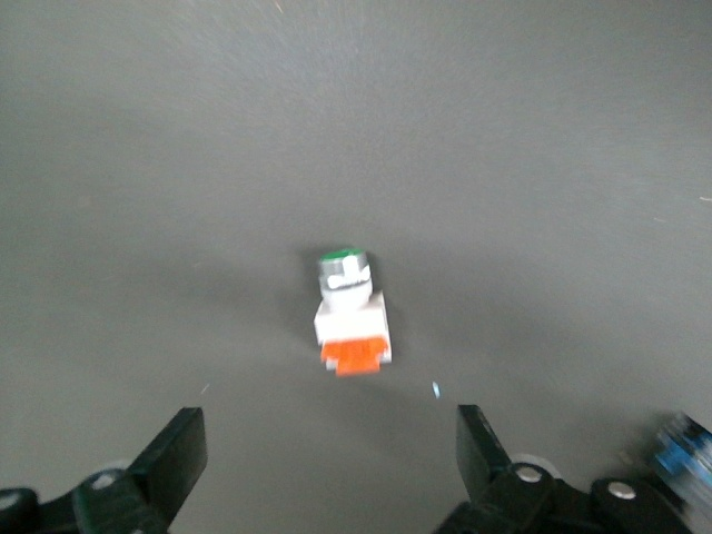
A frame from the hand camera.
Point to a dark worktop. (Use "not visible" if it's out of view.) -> (334,110)
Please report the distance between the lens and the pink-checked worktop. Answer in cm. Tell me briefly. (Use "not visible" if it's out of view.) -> not visible
